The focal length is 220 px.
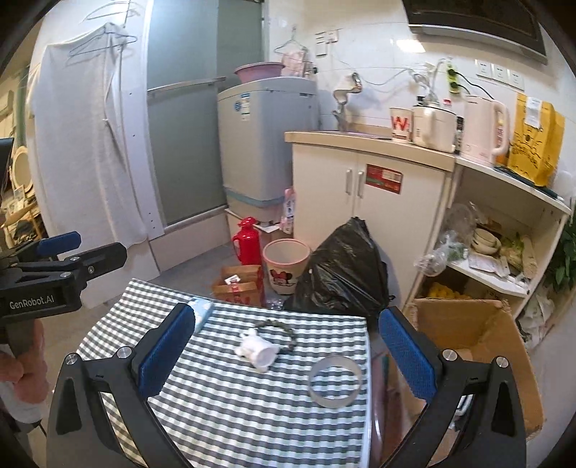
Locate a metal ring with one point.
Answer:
(335, 380)

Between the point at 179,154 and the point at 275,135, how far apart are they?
62.2 cm

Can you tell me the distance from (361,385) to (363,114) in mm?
1254

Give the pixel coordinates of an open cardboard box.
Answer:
[478,345]

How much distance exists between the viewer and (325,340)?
0.36 m

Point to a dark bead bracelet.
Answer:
[284,328]

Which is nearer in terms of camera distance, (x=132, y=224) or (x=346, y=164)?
(x=346, y=164)

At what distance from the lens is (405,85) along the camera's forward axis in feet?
2.61

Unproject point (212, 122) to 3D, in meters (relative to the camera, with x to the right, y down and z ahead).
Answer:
(-0.483, -0.762, 1.222)

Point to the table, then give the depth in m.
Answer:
(223, 413), 0.247 m

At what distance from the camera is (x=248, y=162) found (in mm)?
1112

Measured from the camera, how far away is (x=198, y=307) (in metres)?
0.42

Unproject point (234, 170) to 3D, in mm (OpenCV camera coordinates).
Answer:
(-313, -420, 1243)

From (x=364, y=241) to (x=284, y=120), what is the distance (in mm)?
722

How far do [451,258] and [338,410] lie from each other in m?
0.66

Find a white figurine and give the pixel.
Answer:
[259, 351]

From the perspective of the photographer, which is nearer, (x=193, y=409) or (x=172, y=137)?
(x=193, y=409)

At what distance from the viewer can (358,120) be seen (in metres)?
1.09

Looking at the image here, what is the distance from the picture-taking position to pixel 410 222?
708 mm

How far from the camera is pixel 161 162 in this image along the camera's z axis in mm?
1114

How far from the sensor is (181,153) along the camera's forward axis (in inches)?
46.67

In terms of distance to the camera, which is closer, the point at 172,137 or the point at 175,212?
the point at 172,137
